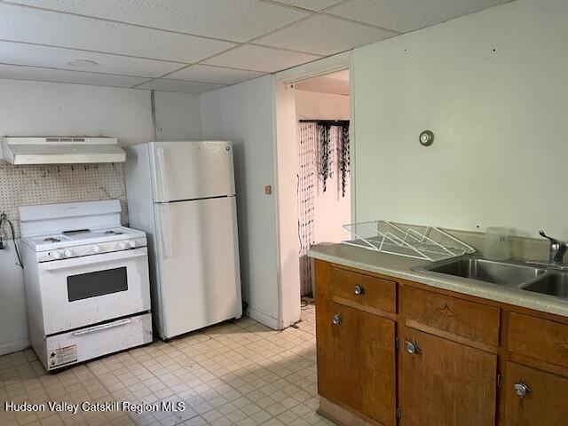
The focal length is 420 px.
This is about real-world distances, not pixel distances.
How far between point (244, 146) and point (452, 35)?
2.01 m

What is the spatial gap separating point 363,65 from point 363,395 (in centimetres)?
190

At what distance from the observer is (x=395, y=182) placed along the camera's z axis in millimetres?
2529

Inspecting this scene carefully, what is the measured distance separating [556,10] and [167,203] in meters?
2.69

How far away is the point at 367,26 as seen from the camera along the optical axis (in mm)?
2205

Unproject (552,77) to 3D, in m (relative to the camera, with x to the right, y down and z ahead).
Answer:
(1.16, -0.58, 1.83)

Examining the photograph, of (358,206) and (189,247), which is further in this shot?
(189,247)

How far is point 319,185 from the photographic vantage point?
4402 mm

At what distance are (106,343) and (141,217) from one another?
1.02 metres

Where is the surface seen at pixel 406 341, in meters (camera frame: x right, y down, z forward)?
(0.55, 0.57, 1.89)

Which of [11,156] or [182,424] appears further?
[11,156]

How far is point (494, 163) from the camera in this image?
6.77 ft

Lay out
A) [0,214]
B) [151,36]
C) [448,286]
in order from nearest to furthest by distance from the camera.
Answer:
[448,286] < [151,36] < [0,214]

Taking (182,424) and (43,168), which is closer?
(182,424)

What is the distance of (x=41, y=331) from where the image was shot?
3.03 metres

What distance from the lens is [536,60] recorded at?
1872 millimetres

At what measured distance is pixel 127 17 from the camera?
6.36 ft

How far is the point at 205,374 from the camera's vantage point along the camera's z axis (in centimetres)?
293

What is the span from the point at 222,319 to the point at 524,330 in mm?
2676

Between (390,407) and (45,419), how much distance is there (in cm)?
196

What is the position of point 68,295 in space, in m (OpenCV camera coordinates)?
(-1.54, 0.59, 3.03)

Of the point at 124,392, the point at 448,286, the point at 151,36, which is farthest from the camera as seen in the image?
the point at 124,392

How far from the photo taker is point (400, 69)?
241 centimetres
